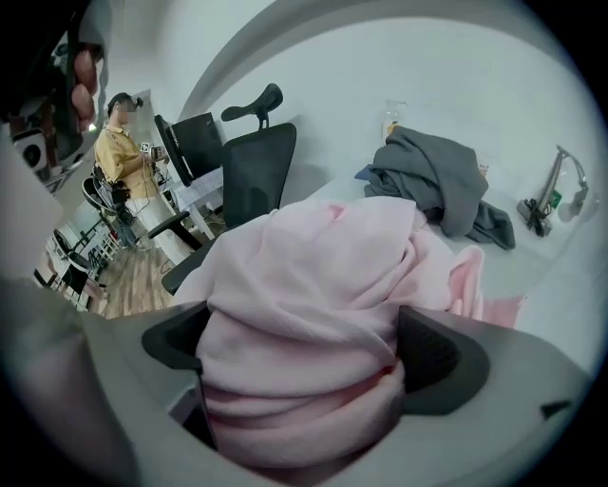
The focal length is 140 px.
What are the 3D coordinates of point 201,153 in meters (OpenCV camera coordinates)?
(-0.843, -0.715, 0.963)

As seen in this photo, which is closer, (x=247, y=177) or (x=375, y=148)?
(x=375, y=148)

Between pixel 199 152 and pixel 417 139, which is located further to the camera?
pixel 199 152

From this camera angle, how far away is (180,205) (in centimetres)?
92.4

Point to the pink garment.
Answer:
[313,285]

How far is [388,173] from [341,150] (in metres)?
0.503

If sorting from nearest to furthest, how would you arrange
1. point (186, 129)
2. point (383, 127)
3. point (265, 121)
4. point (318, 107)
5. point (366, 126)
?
point (383, 127)
point (366, 126)
point (318, 107)
point (265, 121)
point (186, 129)

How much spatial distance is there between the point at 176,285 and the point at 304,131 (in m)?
0.820

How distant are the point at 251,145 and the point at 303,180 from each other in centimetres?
37.8

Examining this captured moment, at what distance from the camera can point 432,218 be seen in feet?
0.688

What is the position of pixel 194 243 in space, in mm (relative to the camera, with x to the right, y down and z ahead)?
(-633, 33, 731)

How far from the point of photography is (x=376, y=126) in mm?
442

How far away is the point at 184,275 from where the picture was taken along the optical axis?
247 millimetres

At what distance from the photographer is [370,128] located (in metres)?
0.462

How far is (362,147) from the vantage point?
53.7cm

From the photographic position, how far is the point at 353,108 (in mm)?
445

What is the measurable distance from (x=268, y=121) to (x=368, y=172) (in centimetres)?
57.4

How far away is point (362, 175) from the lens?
1.311 feet
